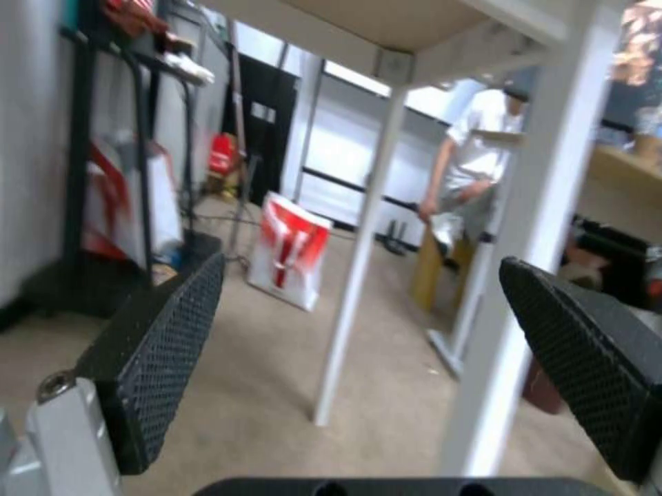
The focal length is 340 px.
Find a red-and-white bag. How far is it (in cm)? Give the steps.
Position in the image: (288, 253)
Endpoints: (256, 244), (322, 258)
Apparent size = √((322 − 256)² + (258 − 244)²) = 67 px
True size ≈ 29.3 cm
Distance from the camera = focal length × true size / apparent size = 340 × 29.3 / 67 = 148.7 cm
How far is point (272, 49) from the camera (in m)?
2.67
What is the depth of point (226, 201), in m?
2.50
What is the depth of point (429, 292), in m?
2.03
